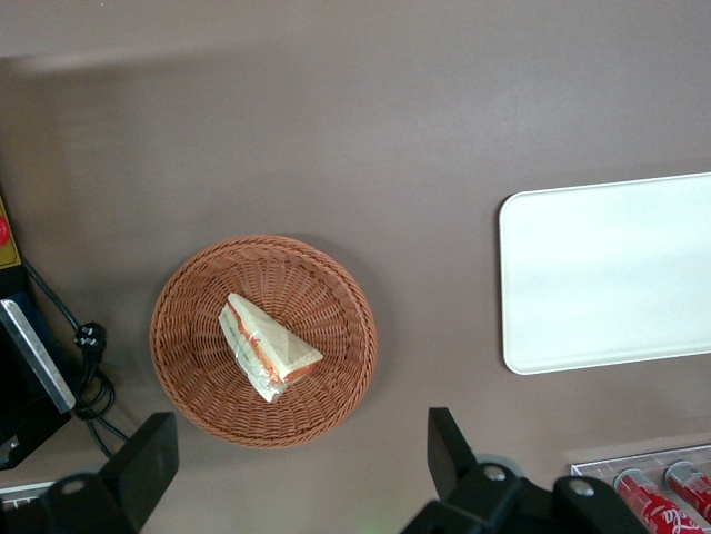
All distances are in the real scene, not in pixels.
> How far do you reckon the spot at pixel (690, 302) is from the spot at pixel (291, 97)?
63.4cm.
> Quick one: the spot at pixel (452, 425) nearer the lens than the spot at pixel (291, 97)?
Yes.
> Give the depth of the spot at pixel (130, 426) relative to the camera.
63.5cm.
